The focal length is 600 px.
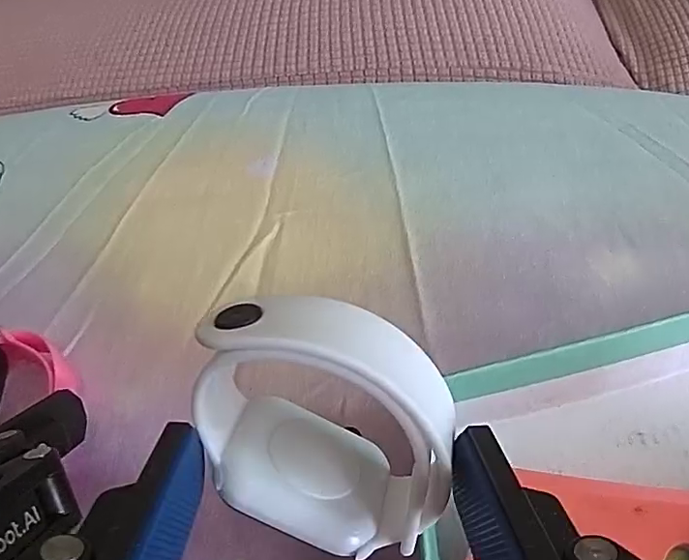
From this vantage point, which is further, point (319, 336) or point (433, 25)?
point (433, 25)

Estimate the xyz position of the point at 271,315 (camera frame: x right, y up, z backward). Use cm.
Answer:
(-1.4, -0.7, -11.1)

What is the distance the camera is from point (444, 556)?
141mm

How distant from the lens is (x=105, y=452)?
189 mm

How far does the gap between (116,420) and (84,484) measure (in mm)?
26

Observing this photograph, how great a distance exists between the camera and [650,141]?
0.25 meters

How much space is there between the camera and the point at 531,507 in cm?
8.5

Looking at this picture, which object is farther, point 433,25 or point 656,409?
point 433,25

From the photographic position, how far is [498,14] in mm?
371

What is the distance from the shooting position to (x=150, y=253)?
0.24 metres

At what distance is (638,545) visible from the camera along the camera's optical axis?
125 millimetres

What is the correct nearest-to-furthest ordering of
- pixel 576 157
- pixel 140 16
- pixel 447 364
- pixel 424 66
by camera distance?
pixel 447 364, pixel 576 157, pixel 424 66, pixel 140 16

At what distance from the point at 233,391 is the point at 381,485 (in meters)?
0.04

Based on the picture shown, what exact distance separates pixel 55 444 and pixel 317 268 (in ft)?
0.38

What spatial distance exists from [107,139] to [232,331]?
24.6 cm

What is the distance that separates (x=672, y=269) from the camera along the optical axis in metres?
0.20

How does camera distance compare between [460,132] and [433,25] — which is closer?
[460,132]

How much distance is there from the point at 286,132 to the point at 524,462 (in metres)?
0.20

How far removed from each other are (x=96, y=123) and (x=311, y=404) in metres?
0.24

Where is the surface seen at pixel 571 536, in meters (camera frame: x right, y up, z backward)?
(0.034, -0.038, -0.078)

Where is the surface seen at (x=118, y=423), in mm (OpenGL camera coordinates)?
(-79, -51, -196)

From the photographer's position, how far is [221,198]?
0.853 ft

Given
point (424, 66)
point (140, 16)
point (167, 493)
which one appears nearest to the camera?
point (167, 493)
